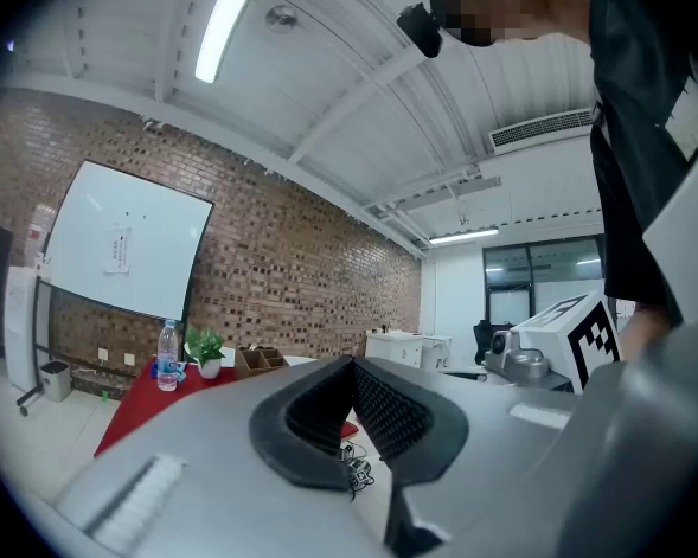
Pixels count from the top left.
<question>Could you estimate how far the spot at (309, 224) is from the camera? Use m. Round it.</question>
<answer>about 2.1 meters</answer>
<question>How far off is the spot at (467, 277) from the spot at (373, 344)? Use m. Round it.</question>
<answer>about 2.7 meters</answer>
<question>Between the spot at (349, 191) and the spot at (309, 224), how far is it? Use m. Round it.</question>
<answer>about 1.1 meters</answer>
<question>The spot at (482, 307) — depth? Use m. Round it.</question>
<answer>about 3.3 meters</answer>
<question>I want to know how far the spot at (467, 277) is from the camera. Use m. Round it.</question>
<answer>about 3.6 meters</answer>
